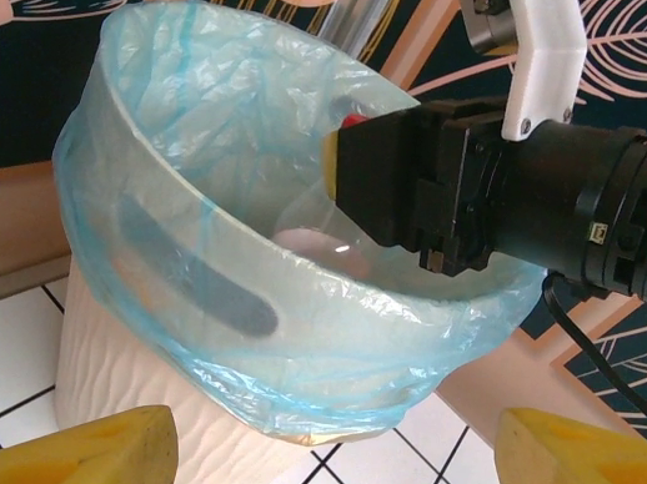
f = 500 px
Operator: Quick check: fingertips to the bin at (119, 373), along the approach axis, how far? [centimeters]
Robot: 13.7 cm from the fingertips.
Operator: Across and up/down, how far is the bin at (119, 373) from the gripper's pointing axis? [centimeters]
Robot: It's 11.4 cm left and 10.3 cm down in the gripper's frame.
